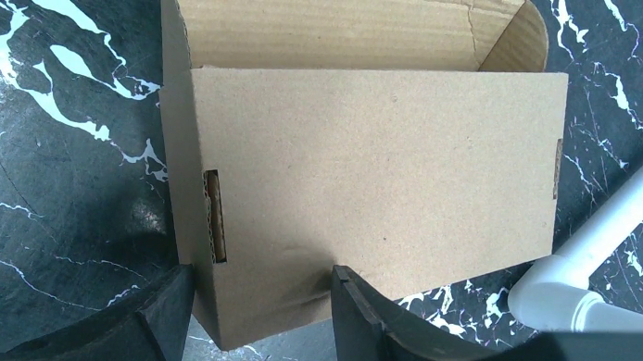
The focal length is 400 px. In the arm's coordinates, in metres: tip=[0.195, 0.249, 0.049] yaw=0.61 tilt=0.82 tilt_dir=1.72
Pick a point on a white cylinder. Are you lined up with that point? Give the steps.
White cylinder: pixel (589, 247)
Spot straight below the gripper: (259, 273)
Offset right in the picture ≈ 0.250 m
Offset up in the picture ≈ -0.017 m (as if seen from straight overhead; perspective puts the point's pixel above the landing spot)
Picture right, in the arm's axes = (cos(yaw), sin(yaw)) = (cos(0.61), sin(0.61)) = (0.820, 0.573)
Picture up, in the arm's axes = (-sin(yaw), cos(yaw)) = (-0.573, 0.820)
Move = offset right · picture right + offset up · picture up = 0.250 · (0.820, 0.573) + (-0.017) · (-0.573, 0.820) = (0.215, 0.129) m
New position = tip + move = (0.195, 0.249) + (0.215, 0.129) = (0.410, 0.378) m
Distance to move = √(0.215² + 0.129²) = 0.251 m
Lined up (within 0.02 m)? 0.251 ≥ 0.02, so no
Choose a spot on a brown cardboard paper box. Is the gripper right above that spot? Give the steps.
Brown cardboard paper box: pixel (379, 150)
Spot straight below the gripper: (259, 273)
Offset right in the picture ≈ 0.043 m
Offset up in the picture ≈ 0.044 m
Picture right, in the arm's axes = (cos(yaw), sin(yaw)) = (cos(0.61), sin(0.61)) = (0.820, 0.573)
Picture up, in the arm's axes = (-sin(yaw), cos(yaw)) = (-0.573, 0.820)
Move = offset right · picture right + offset up · picture up = 0.043 · (0.820, 0.573) + 0.044 · (-0.573, 0.820) = (0.010, 0.061) m
New position = tip + move = (0.195, 0.249) + (0.010, 0.061) = (0.205, 0.310) m
Distance to move = √(0.010² + 0.061²) = 0.062 m
Lined up (within 0.02 m)? 0.062 ≥ 0.02, so no
